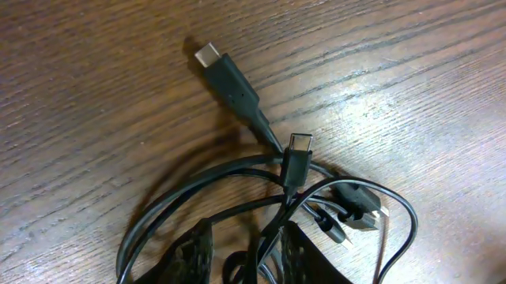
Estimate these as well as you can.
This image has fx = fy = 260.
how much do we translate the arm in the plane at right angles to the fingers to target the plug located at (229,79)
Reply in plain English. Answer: To face the plug located at (229,79) head-on, the hand should translate 0.8 cm left and 5.0 cm up.
